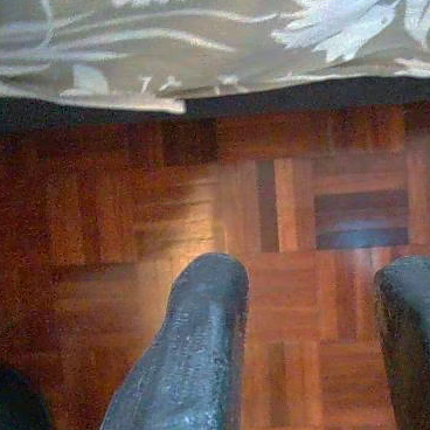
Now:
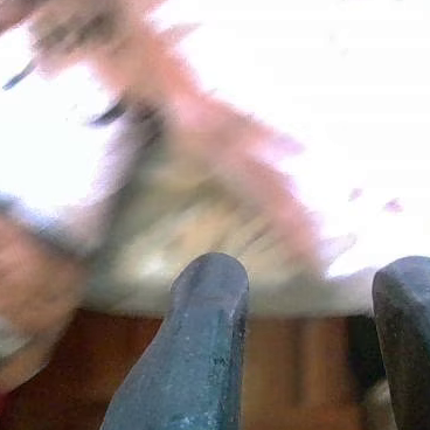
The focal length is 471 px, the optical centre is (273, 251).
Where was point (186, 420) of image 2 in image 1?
on the gripper
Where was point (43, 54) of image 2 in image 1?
out of view
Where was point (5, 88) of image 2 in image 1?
out of view
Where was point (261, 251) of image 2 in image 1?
out of view
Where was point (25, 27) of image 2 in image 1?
out of view
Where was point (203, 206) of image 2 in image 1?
out of view
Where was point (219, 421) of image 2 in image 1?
on the gripper
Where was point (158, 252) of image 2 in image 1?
out of view
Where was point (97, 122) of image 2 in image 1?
out of view
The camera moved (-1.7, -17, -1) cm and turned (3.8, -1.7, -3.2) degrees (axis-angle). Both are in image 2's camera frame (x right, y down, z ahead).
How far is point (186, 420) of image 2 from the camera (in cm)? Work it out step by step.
Match in image 1: it moves with the camera, so can't triangulate
Depth ≈ 5.6 cm
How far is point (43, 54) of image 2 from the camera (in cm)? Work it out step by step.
Match in image 1: out of view, so can't triangulate
Depth ≈ 21.0 cm
